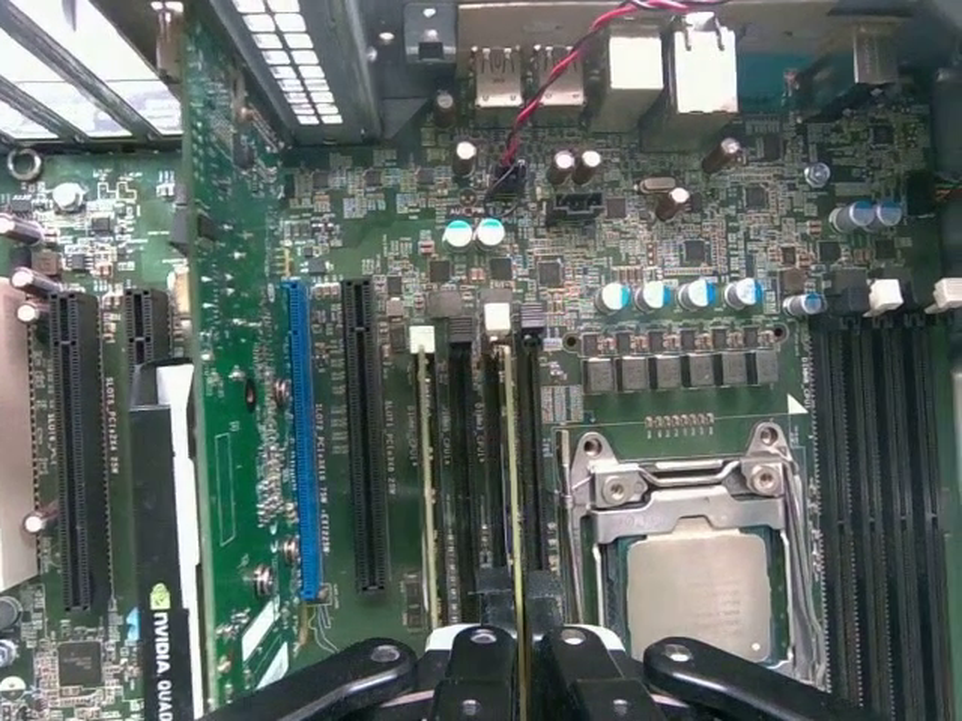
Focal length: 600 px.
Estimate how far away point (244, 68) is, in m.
0.13
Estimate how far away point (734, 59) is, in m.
0.16
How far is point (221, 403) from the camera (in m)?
0.12
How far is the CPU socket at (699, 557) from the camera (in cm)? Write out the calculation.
Real size ≈ 7.7 cm
Edge pixels: (567, 566), (810, 551)
Apparent size = √((810 − 567)² + (566 − 551)²) = 243 px
Depth = focal length × real size ÷ apparent size = 600 × 7.7 ÷ 243 = 19.0 cm
